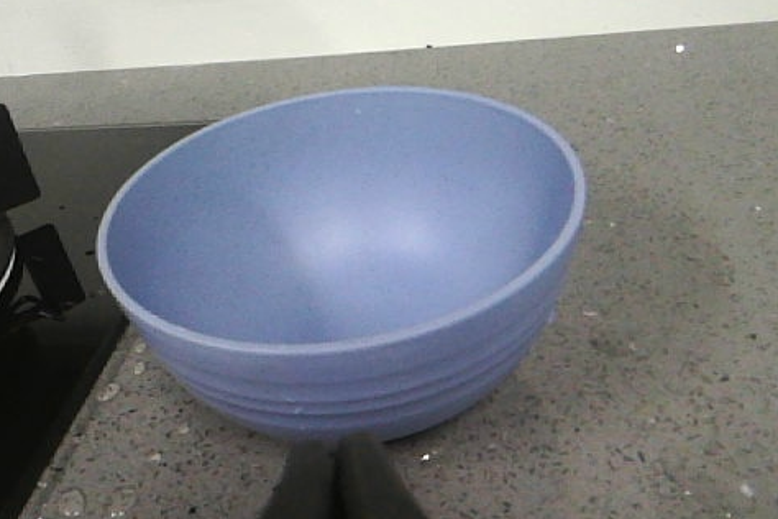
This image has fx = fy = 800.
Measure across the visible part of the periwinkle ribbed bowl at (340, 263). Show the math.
Physical span ≈ 12.9 cm
Edges: (100, 263), (567, 263)
Span in the image = 567 - 100 = 467 px
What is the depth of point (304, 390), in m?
0.194
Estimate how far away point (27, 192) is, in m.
0.390
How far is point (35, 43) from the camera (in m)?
0.570
